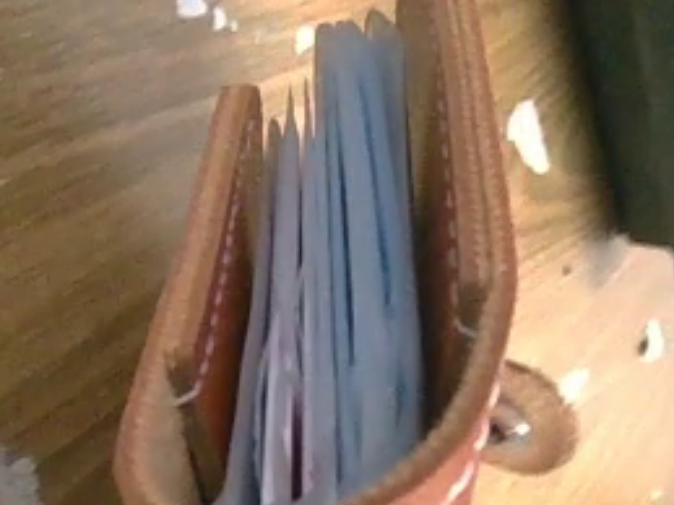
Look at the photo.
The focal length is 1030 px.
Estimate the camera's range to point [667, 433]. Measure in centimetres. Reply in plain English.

Around 34 centimeters.

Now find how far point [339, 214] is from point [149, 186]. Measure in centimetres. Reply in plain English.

Roughly 6 centimeters.

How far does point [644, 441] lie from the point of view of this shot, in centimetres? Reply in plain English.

31 centimeters, roughly.

